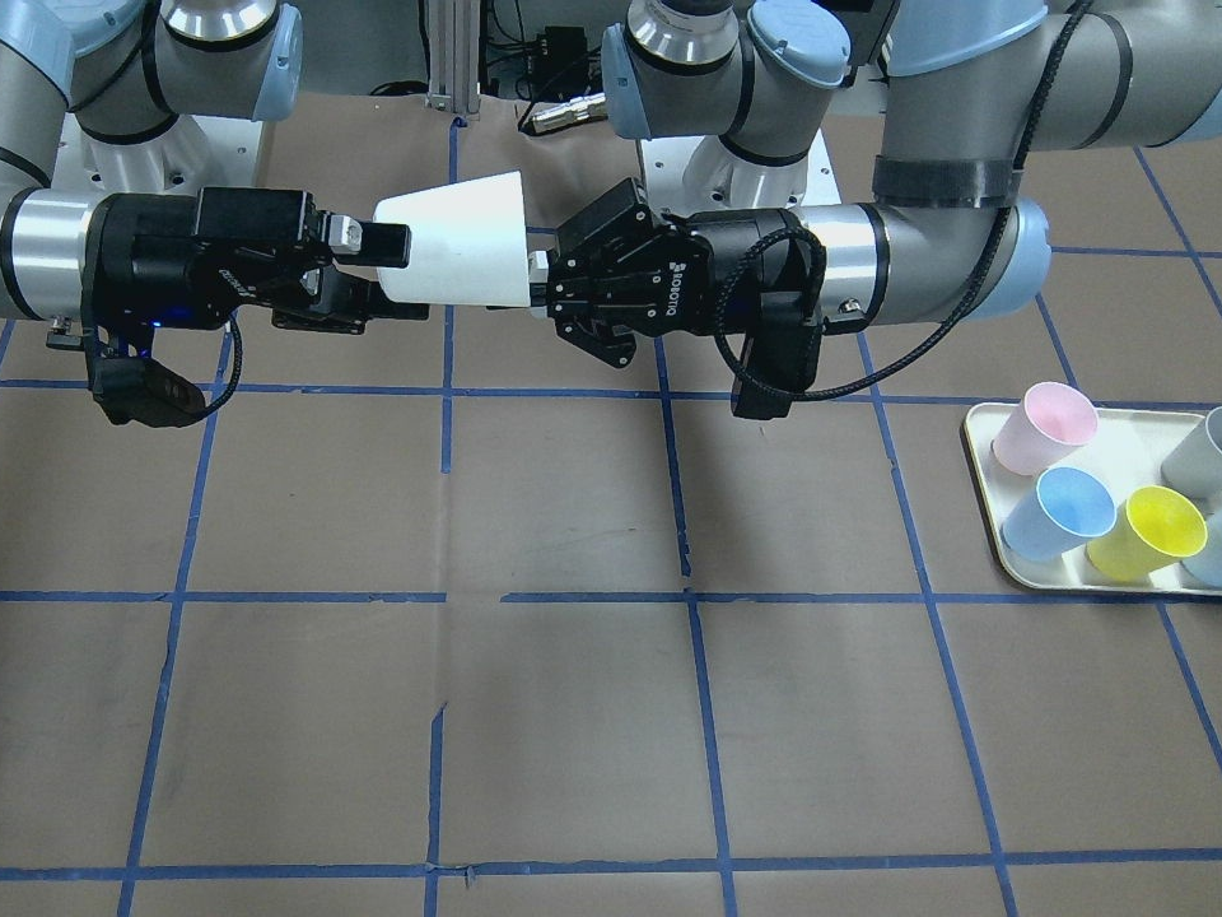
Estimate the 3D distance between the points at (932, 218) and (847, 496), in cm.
46.7
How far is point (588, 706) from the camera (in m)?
0.80
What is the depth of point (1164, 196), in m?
1.17
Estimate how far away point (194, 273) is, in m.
0.49
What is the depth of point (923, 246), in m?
0.52
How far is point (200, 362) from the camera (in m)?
0.98
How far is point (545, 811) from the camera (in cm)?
76.5
